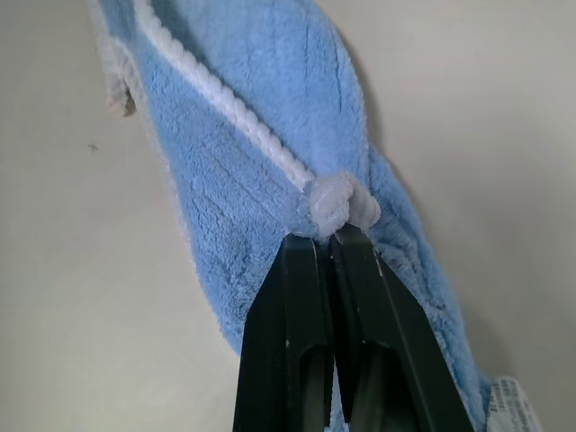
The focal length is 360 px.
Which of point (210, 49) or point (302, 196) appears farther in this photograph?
point (210, 49)

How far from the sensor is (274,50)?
122 mm

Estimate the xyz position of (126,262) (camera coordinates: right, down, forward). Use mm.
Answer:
(-62, 18, 140)

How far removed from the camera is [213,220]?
10.8 cm

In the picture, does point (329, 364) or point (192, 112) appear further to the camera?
point (192, 112)

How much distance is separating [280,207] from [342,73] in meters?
0.052

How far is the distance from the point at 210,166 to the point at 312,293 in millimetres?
63

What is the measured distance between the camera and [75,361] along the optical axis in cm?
13.3

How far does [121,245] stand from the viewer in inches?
5.63

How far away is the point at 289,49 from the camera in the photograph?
122 millimetres

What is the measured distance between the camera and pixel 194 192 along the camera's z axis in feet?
0.370

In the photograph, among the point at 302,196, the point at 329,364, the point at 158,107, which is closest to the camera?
the point at 329,364

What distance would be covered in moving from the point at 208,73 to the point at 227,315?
8.0 cm

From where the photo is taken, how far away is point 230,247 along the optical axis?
105 mm

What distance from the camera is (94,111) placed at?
0.166 m

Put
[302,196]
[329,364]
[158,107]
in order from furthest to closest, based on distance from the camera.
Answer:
[158,107], [302,196], [329,364]

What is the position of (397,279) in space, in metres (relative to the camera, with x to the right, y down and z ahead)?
(0.022, 0.012, 0.069)

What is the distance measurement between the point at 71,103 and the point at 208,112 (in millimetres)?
95

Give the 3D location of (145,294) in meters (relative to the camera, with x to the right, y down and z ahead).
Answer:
(-0.052, 0.029, 0.135)

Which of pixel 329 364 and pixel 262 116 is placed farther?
pixel 262 116

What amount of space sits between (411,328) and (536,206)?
0.112 metres

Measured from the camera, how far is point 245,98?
0.121m

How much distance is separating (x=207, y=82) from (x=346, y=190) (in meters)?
0.064
